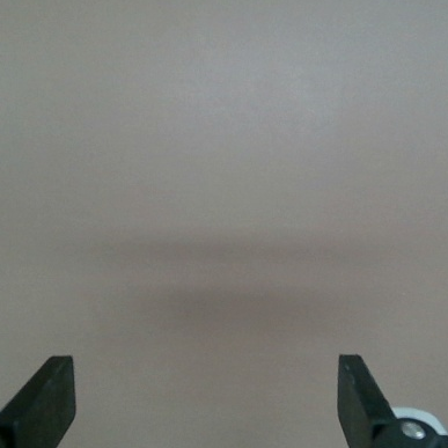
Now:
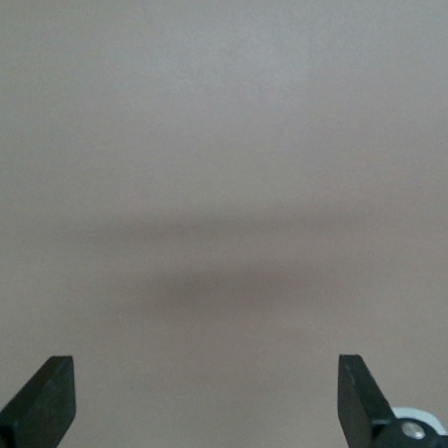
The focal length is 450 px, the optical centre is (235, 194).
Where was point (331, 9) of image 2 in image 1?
[366, 50]
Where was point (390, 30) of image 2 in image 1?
[422, 73]
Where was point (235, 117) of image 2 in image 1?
[267, 146]
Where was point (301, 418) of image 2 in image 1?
[309, 447]
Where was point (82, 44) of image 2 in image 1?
[129, 68]
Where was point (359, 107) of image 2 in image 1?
[387, 144]
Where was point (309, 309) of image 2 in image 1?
[325, 338]
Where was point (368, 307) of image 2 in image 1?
[384, 341]
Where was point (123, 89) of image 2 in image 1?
[163, 112]
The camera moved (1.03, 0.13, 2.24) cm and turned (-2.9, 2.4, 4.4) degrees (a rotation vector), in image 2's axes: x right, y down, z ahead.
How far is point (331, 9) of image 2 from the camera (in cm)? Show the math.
Match in image 1: (366, 50)
Lens distortion: small
Without the rotation = (366, 50) rotated by (2.9, -2.4, -4.4) degrees = (336, 17)
Shift in y = 17 - 9 = 8 px, too small to triangulate
Depth by eye: about 53.7 cm
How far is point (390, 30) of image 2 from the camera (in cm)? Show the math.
Match in image 1: (422, 73)
Lens distortion: small
Without the rotation = (422, 73) rotated by (2.9, -2.4, -4.4) degrees = (392, 37)
Shift in y = 37 - 30 = 7 px, too small to triangulate
Depth by eye: about 54.2 cm
